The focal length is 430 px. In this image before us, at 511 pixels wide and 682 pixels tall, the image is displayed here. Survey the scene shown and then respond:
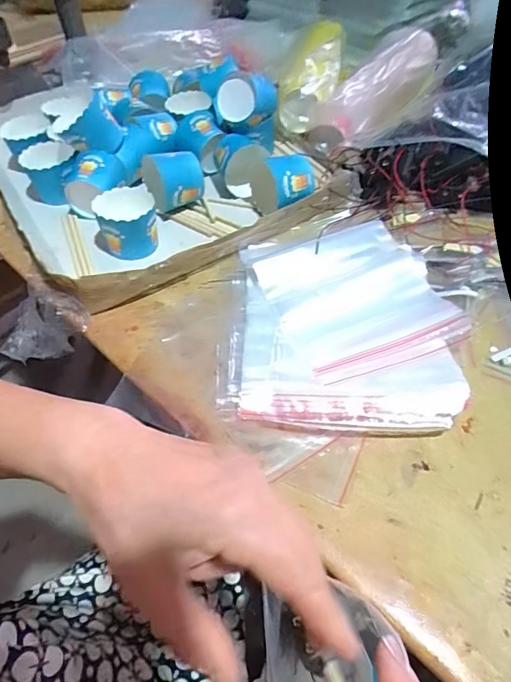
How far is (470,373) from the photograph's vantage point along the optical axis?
1.115 ft

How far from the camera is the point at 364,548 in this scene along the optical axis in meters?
0.26

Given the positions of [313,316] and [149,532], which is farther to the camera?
[313,316]

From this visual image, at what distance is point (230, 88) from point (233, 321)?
0.931 ft

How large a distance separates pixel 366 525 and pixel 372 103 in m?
0.51

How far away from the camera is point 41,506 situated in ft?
3.25

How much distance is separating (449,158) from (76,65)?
559 mm

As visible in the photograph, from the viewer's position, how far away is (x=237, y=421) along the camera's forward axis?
1.029 feet

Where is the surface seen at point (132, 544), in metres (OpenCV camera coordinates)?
(-0.053, 0.088, 0.187)

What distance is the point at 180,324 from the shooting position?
38.0cm

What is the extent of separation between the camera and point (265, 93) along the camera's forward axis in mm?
480

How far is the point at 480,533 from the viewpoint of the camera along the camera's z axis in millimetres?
264

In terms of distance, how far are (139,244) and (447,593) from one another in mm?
370

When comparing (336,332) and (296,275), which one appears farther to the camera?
(296,275)

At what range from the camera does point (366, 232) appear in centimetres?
41.1

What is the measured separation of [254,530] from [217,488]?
2.5cm

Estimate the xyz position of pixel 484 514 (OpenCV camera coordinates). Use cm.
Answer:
(14.3, 10.8, 27.1)

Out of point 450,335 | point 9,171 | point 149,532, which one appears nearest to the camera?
point 149,532

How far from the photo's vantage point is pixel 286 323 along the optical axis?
36.7 centimetres

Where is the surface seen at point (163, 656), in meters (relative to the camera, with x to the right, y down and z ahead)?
(-0.077, 0.264, 0.364)

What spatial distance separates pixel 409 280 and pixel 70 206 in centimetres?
36.7

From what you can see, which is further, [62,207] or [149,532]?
[62,207]

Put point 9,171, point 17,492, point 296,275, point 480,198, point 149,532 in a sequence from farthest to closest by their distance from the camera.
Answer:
1. point 17,492
2. point 9,171
3. point 480,198
4. point 296,275
5. point 149,532
